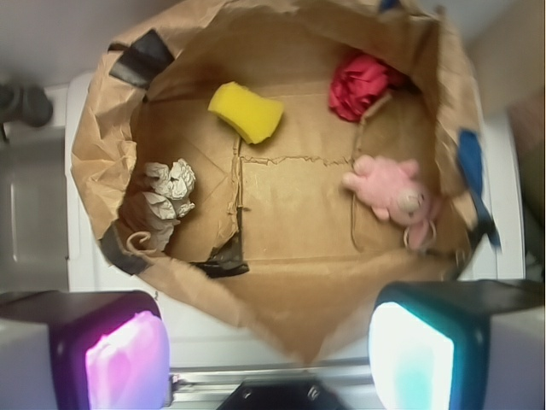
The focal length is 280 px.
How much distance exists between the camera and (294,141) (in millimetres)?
264

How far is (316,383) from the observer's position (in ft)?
0.817

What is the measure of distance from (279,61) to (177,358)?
29.2 cm

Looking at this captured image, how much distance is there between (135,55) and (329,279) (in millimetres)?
221

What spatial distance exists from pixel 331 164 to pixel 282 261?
101 mm

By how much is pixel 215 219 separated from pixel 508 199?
0.950 ft

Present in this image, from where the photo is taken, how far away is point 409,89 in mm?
249

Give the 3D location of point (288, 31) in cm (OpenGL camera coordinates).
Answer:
(2.4, 14.6, -22.5)

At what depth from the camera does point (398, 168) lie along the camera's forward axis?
22.8cm

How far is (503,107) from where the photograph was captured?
0.237m

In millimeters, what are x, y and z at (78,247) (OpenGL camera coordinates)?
(-175, -37, -265)

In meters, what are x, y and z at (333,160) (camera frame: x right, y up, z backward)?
(0.069, 0.046, -0.262)

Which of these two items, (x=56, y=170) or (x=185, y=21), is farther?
(x=56, y=170)

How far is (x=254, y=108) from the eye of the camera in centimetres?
22.9

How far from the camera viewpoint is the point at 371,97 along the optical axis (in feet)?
0.761

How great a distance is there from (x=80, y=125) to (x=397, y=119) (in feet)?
0.845

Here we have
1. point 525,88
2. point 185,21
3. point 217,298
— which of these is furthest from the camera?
point 525,88

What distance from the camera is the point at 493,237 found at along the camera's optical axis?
13.9 cm

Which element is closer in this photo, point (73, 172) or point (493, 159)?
point (73, 172)

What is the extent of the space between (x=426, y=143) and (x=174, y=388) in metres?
0.325

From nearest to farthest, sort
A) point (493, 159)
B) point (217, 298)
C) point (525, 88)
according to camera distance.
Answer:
point (217, 298) → point (525, 88) → point (493, 159)

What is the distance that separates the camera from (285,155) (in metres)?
0.263

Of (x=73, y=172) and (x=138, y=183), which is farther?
(x=138, y=183)
